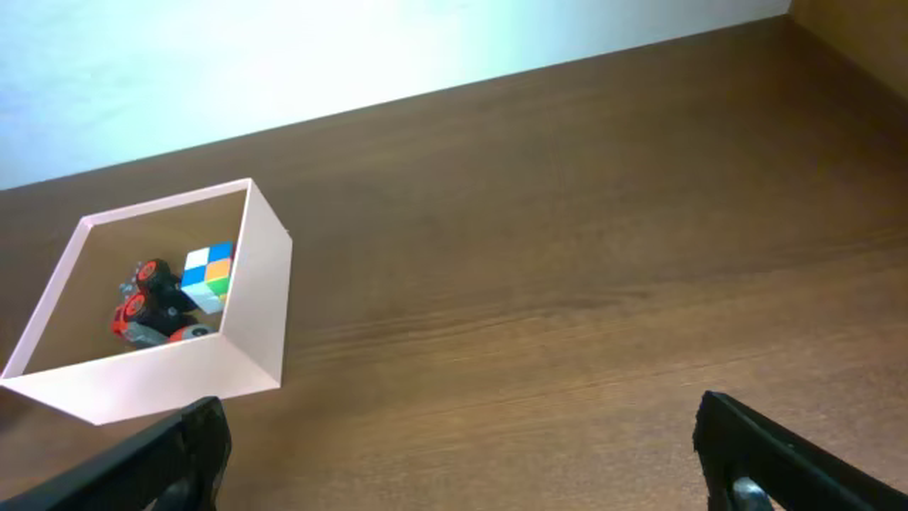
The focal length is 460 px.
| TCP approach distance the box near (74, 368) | 0.213 metres |
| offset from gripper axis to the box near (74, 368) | Left by 0.295 metres, then down by 0.158 metres |
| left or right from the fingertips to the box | Left |
